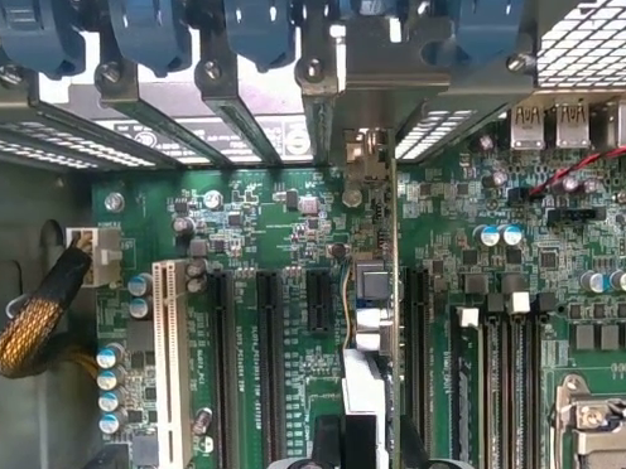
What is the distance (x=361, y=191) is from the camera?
0.677ft

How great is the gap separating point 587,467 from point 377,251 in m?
0.13

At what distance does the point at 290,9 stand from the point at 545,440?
20.2 cm

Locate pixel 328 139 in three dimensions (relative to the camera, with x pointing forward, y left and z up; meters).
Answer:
(0.152, -0.005, 0.029)

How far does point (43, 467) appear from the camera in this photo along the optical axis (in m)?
0.18

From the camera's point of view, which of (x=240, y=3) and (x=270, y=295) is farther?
(x=270, y=295)

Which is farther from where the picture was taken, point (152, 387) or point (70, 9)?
point (152, 387)

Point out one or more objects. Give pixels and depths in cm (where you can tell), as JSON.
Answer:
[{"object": "green motherboard", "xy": [301, 371], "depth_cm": 21.1}, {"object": "gpu", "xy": [372, 301]}]

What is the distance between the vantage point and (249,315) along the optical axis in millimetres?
211

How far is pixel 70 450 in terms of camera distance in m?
0.20

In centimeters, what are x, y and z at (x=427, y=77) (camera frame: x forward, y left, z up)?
(9.9, -2.3, 3.1)

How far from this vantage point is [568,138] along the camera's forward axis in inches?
7.51

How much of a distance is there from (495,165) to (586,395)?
10.6cm

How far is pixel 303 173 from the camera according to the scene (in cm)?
21.0

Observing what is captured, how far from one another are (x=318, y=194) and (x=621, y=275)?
130mm

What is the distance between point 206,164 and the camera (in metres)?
0.21

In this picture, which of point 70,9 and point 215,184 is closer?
point 70,9

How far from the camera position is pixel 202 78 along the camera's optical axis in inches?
3.97
